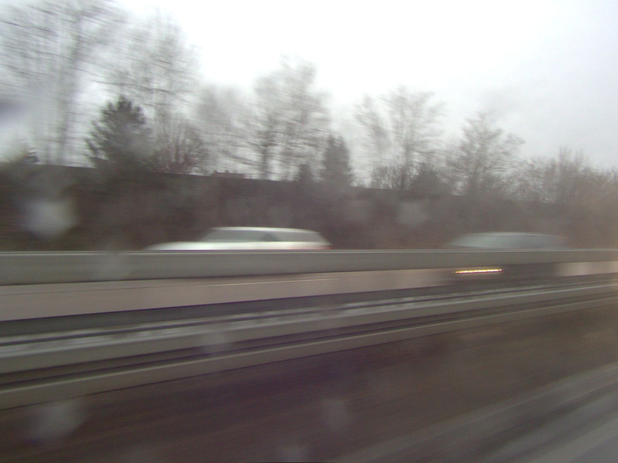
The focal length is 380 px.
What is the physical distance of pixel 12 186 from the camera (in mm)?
18840

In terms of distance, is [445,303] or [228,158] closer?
[445,303]

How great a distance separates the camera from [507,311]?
4.69m

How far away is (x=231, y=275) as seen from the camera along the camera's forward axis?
290 cm

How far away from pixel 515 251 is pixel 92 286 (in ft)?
16.0

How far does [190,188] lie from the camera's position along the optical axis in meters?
25.5

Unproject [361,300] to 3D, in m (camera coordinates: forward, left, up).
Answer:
(4.00, -0.55, -0.70)

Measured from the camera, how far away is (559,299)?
537 cm

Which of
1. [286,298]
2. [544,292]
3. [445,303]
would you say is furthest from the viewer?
[544,292]

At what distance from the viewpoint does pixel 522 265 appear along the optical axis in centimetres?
521

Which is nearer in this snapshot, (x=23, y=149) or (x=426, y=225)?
(x=23, y=149)

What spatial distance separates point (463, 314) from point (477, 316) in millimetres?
222

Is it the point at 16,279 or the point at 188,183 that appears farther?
the point at 188,183

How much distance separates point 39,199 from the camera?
21.3 m

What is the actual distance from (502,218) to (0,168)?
40057mm

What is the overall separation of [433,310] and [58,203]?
23.1 metres

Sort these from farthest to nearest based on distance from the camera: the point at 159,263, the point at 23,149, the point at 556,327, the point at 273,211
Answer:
1. the point at 273,211
2. the point at 23,149
3. the point at 556,327
4. the point at 159,263

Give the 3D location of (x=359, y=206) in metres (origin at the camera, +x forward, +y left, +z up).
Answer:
(27.42, -3.59, 1.70)

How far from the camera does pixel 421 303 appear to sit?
3976mm

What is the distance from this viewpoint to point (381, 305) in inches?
164

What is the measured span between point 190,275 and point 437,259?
2.74 meters

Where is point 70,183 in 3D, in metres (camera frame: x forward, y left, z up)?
(19.86, 12.73, 2.46)

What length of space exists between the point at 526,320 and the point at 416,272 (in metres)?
3.03
